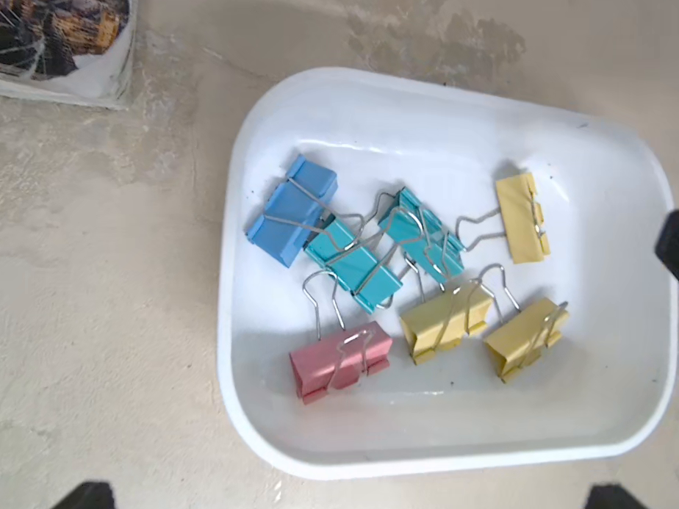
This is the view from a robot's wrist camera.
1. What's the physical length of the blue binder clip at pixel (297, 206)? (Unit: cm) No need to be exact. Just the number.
5
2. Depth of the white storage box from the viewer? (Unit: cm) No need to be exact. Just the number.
27
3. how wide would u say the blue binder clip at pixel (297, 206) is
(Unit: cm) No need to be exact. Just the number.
3
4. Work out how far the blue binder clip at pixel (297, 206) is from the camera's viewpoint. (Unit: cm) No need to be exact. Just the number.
25
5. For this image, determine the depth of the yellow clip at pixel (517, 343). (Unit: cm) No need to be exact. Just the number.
29
